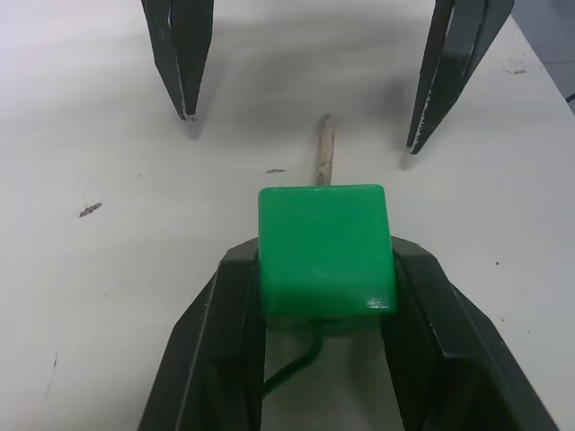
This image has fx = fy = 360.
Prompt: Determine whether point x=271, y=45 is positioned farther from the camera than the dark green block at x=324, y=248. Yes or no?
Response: yes

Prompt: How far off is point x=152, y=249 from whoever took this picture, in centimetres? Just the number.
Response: 10

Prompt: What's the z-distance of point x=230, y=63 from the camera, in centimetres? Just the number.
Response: 14

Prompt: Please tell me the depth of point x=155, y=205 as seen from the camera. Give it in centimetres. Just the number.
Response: 11

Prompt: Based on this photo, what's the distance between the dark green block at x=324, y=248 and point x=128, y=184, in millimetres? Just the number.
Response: 75

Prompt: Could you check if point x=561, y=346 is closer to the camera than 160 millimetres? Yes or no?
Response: yes

